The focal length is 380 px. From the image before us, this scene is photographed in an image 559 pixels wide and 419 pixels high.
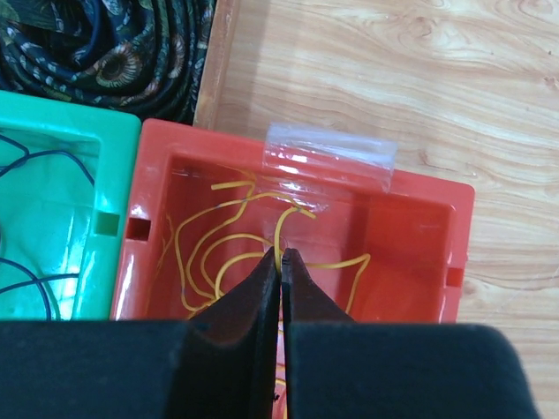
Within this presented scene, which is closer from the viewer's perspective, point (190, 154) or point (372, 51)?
point (190, 154)

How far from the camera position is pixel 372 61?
0.212 meters

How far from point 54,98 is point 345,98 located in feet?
0.456

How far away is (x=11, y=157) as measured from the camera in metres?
0.183

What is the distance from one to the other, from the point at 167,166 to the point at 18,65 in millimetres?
73

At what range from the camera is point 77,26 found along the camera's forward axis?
0.461 ft

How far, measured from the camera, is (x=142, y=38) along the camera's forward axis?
0.441ft

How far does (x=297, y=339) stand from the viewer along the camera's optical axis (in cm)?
3.3

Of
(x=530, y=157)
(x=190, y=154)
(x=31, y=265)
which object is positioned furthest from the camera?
(x=530, y=157)

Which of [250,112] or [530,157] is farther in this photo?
[530,157]

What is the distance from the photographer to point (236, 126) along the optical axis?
202mm

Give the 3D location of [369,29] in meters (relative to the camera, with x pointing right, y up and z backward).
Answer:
(0.051, 0.102, -0.211)

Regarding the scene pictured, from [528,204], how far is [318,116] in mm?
144

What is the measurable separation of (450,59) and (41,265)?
246 mm

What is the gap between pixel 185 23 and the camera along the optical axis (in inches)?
5.97

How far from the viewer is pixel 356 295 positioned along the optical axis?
20.2cm

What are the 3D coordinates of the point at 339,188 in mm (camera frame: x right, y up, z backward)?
(21, 7, -133)

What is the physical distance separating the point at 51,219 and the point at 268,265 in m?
0.125

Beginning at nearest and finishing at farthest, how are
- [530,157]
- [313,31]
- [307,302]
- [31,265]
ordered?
[307,302]
[31,265]
[313,31]
[530,157]

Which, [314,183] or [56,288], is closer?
[314,183]

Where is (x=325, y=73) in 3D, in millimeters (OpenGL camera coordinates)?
(26, 75, -208)

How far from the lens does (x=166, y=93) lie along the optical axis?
151mm

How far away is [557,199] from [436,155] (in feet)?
0.292
